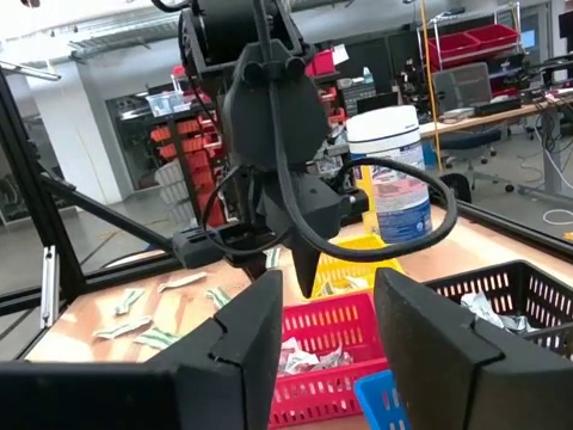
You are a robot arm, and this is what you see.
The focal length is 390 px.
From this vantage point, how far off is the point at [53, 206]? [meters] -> I'd say 0.702 metres.
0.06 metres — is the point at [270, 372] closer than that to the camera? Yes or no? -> no
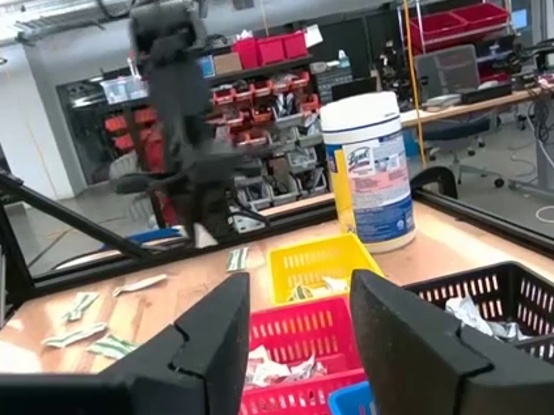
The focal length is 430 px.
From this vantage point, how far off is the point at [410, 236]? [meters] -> I'd say 0.607 metres.
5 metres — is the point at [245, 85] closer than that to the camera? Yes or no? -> yes
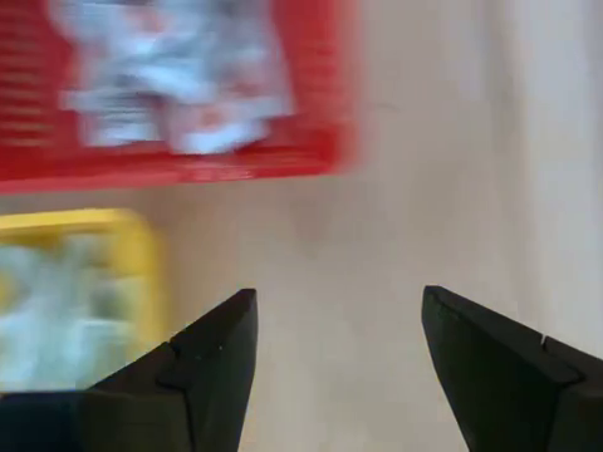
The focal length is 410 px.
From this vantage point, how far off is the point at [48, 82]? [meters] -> I'd say 0.184 metres.
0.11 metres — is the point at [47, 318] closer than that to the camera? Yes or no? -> no
